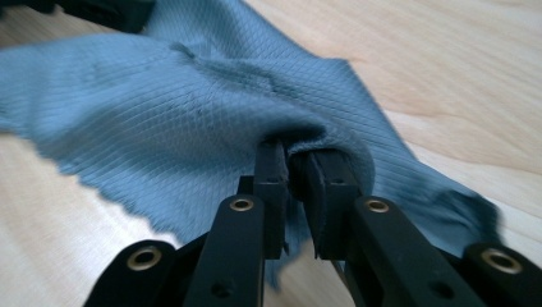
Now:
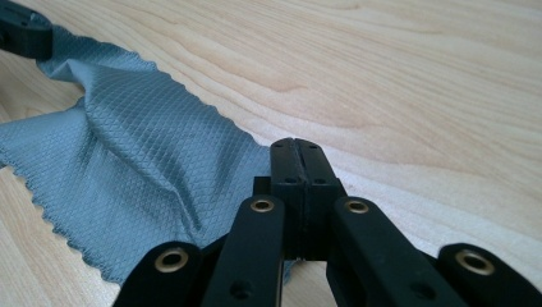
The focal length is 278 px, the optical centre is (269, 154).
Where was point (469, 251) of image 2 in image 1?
on the gripper
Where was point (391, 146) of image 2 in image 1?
[469, 142]
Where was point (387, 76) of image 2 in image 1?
[461, 54]
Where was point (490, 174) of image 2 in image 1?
out of view
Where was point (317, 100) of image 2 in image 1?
[379, 78]
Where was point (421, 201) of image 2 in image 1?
[506, 210]
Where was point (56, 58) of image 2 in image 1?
moved
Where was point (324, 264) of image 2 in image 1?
hidden
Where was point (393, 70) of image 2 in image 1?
[467, 49]
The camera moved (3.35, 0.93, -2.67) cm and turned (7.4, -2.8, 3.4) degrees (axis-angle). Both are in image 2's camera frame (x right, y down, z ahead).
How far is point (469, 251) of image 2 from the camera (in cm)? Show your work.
In image 1: it moves with the camera, so can't triangulate
Depth by eye: about 5.9 cm
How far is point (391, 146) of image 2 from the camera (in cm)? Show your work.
In image 1: (469, 142)
Lens distortion: small
Without the rotation = (469, 142) rotated by (-7.4, 2.8, -3.4) degrees = (490, 165)
Shift in x = 490 - 391 = 99 px
Pixels from centre = 490 - 269 = 221 px
Depth = (focal length * move right - pixels from centre * move ahead) / shift = (278 * 3.35 - 221 * (-2.67)) / 99 = (931.3 - (-590.07)) / 99 = 1521.37 / 99 = 15.4 cm
